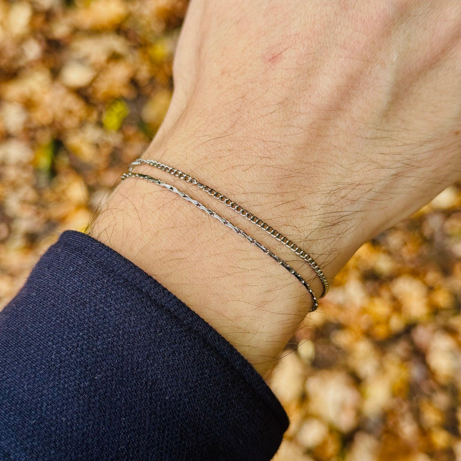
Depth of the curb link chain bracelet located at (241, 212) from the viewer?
13.7 centimeters
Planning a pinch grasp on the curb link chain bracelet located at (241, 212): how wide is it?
0.2 centimeters
